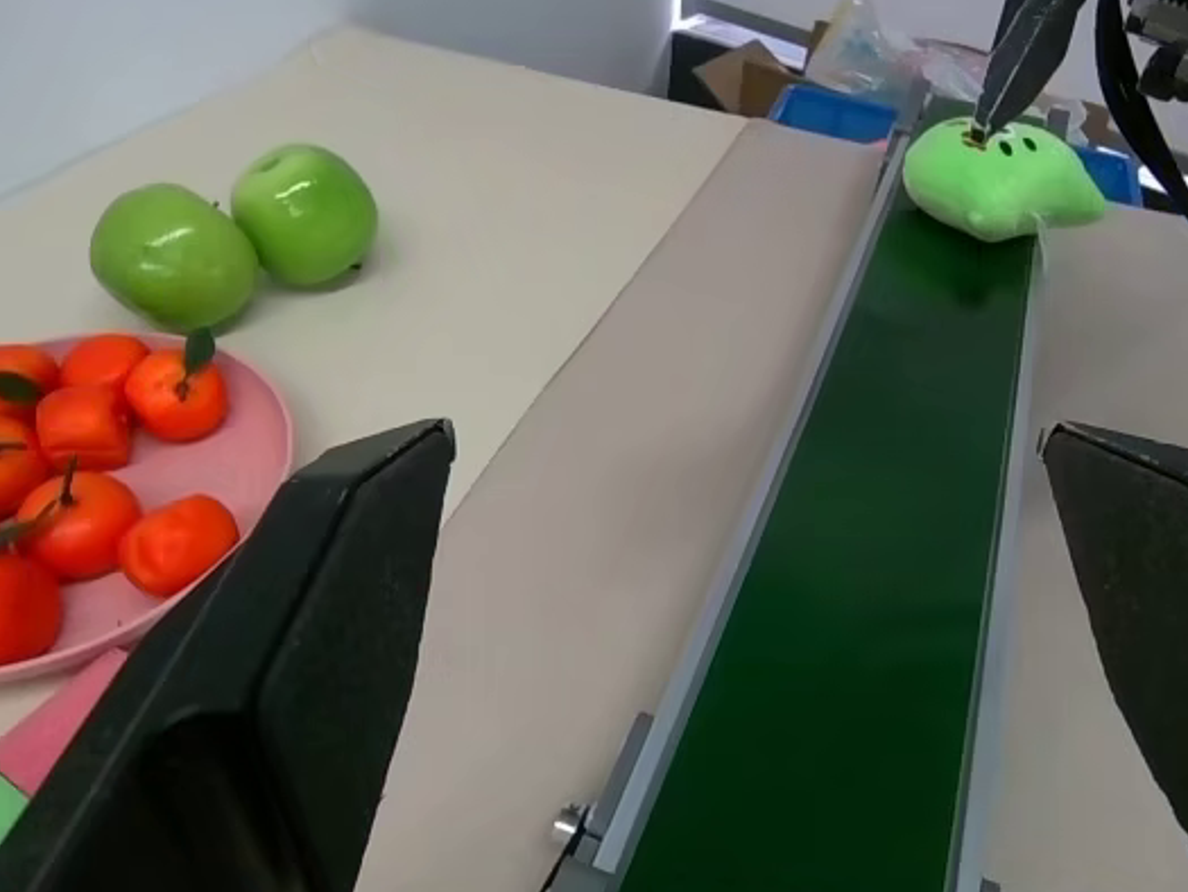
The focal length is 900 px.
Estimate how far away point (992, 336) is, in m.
0.41
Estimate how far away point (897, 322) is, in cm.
41.2
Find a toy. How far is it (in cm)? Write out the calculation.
Location: (996, 177)
Edge pixels: (904, 178), (1094, 178)
Apparent size = 1094 - 904 = 190 px
Physical size ≈ 9.8 cm
Depth = focal length · physical size / apparent size = 900 · 9.8 / 190 = 46.4 cm
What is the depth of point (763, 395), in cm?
46.4
